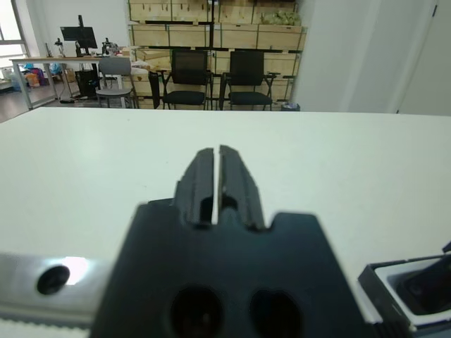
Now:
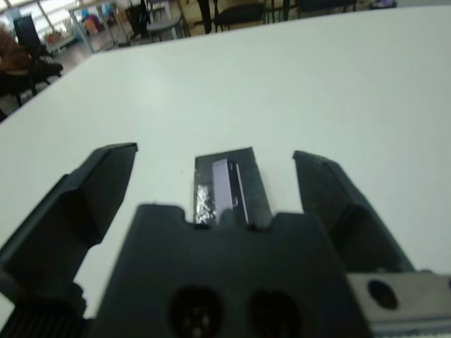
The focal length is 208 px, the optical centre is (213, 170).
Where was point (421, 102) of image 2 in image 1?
[313, 172]
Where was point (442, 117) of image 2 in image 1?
[326, 182]
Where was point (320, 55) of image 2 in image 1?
[248, 137]
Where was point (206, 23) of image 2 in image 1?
[155, 99]
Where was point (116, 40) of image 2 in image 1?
[59, 97]
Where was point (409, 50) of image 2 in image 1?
[305, 139]
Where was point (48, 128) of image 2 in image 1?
out of view
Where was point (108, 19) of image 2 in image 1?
[54, 76]
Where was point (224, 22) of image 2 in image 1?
[171, 101]
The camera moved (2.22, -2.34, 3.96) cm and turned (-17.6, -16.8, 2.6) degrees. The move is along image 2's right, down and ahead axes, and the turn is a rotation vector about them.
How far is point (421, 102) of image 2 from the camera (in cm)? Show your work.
Match in image 1: (313, 172)
Lens distortion: too large to triangulate
Estimated depth ≈ 20.7 cm
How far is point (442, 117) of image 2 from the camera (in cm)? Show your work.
Match in image 1: (326, 182)
Lens distortion: too large to triangulate
Estimated depth ≈ 18.9 cm
